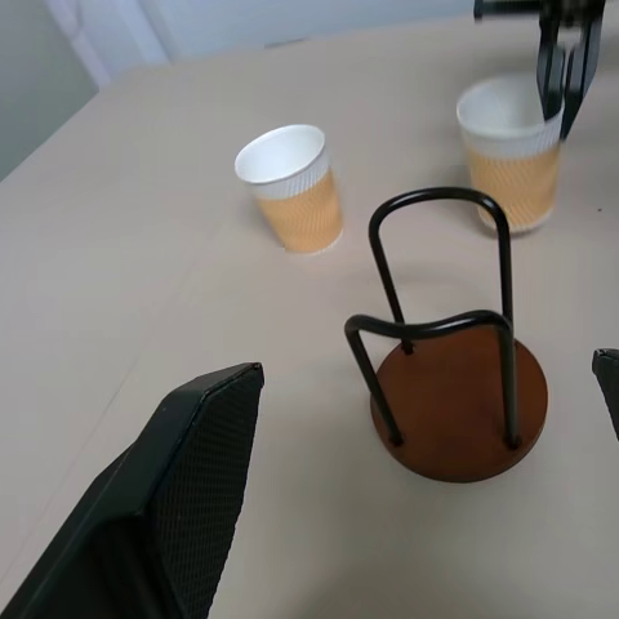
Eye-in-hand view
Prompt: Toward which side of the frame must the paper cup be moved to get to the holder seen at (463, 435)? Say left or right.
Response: right

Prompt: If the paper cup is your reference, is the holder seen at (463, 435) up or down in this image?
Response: down

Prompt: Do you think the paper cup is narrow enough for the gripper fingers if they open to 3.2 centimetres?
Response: no

